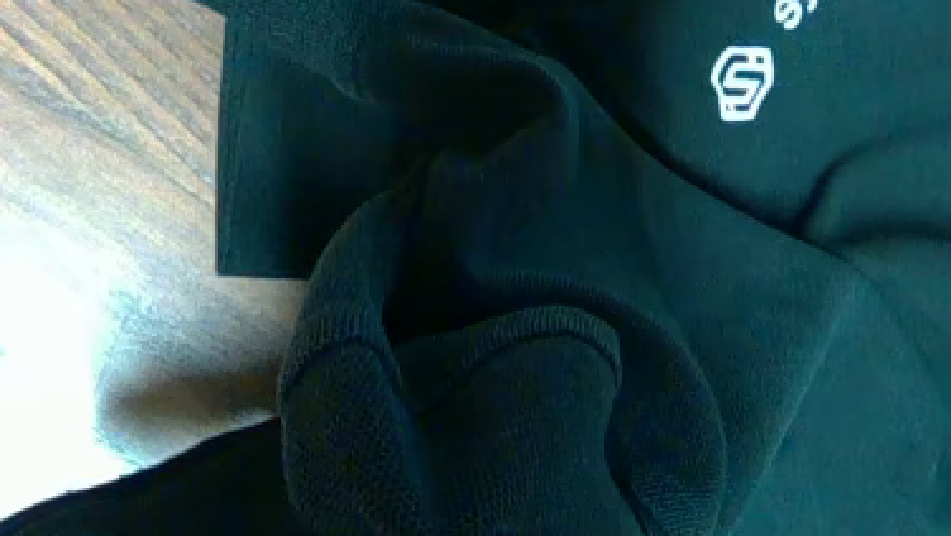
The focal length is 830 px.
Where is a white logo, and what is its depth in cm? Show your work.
Pixel: (742, 74)
Edges: (742, 46), (742, 120)
Apparent span = 120 - 46 = 74 px
Physical span ≈ 2.3 cm
Depth = focal length * physical span / apparent span = 830 * 2.3 / 74 = 25.8 cm
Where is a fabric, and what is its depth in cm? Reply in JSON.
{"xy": [800, 193], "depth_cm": 28.3}
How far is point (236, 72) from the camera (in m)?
0.237
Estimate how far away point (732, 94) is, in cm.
26.5
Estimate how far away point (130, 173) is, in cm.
23.3
